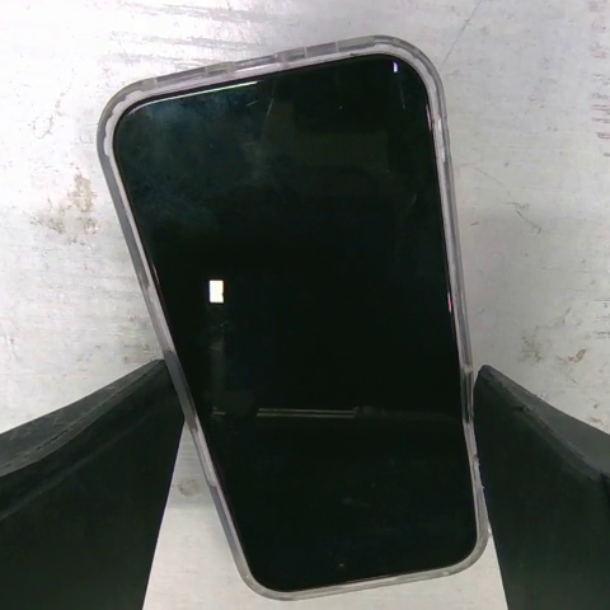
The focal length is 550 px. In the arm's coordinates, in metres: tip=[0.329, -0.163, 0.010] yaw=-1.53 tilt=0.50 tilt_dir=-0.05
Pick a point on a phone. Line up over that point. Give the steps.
Phone: pixel (276, 159)
Where the gripper would land: (323, 374)
Offset right in the image: about -0.010 m
Offset up in the image: about 0.057 m
Image right, in the arm's axes = (cos(yaw), sin(yaw)) = (cos(-1.53), sin(-1.53)) = (0.041, -0.999)
Image up, in the arm's axes = (-sin(yaw), cos(yaw)) = (0.999, 0.041)
Move = offset right * image right + offset up * image up = -0.010 * (0.041, -0.999) + 0.057 * (0.999, 0.041) = (0.057, 0.012) m
New position = tip + move = (0.329, -0.163) + (0.057, 0.012) = (0.386, -0.151) m
Distance to move = sqrt(0.057^2 + 0.012^2) = 0.058 m
Lined up before the move (within 0.02 m)? 0.058 >= 0.02, so no
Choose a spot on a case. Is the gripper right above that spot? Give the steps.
Case: pixel (216, 75)
Where the gripper would land: (323, 374)
Offset right in the image: about -0.022 m
Offset up in the image: about 0.075 m
Image right, in the arm's axes = (cos(yaw), sin(yaw)) = (cos(-1.53), sin(-1.53)) = (0.041, -0.999)
Image up, in the arm's axes = (-sin(yaw), cos(yaw)) = (0.999, 0.041)
Move = offset right * image right + offset up * image up = -0.022 * (0.041, -0.999) + 0.075 * (0.999, 0.041) = (0.074, 0.025) m
New position = tip + move = (0.329, -0.163) + (0.074, 0.025) = (0.403, -0.138) m
Distance to move = sqrt(0.074^2 + 0.025^2) = 0.078 m
Lined up (within 0.02 m)? 0.078 >= 0.02, so no
